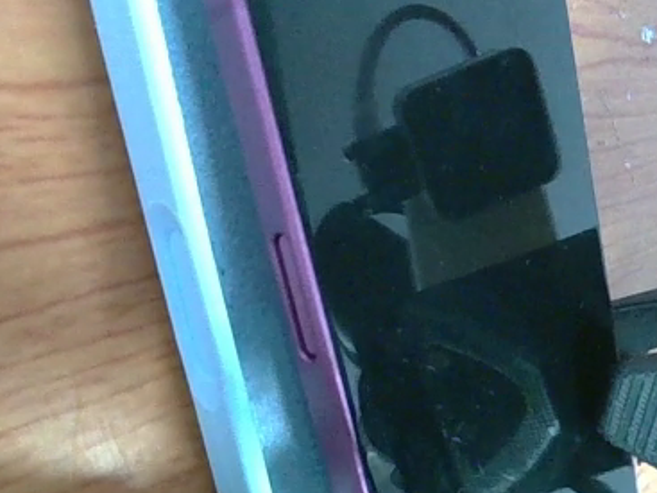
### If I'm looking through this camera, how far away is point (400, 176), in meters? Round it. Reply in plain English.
Point (400, 176) sits about 0.10 m away.

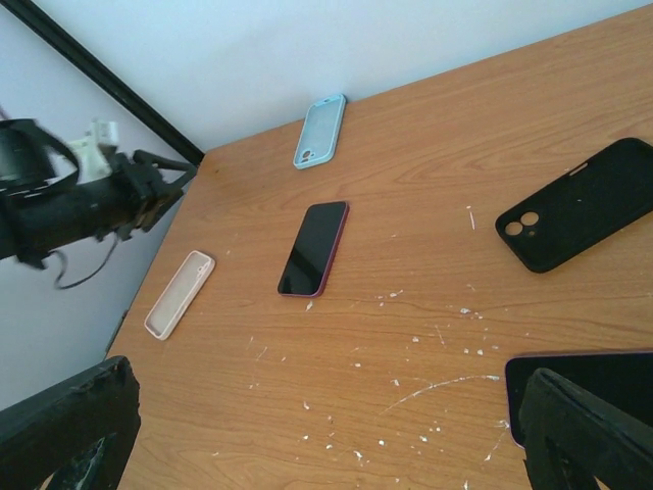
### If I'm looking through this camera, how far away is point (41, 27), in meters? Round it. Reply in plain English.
Point (41, 27) sits about 0.71 m away.

